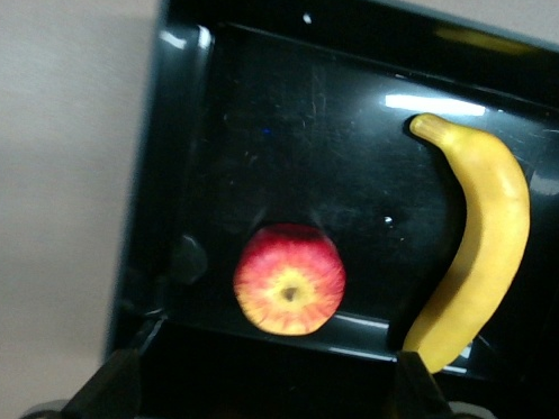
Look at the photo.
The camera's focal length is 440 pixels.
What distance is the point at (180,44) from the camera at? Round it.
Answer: 0.24 m, roughly.
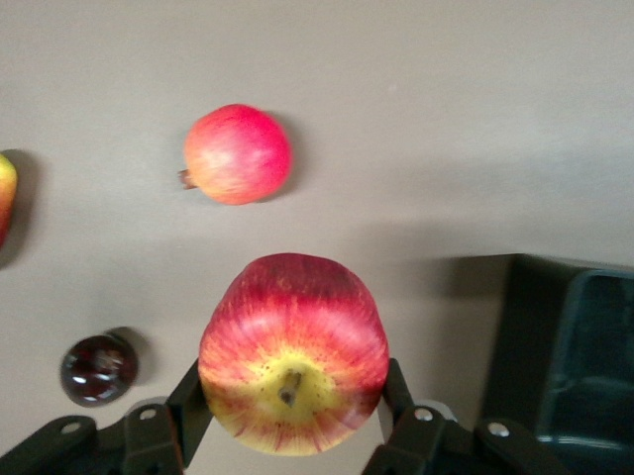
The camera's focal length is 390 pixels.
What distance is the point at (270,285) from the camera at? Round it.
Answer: 0.13 m, roughly.
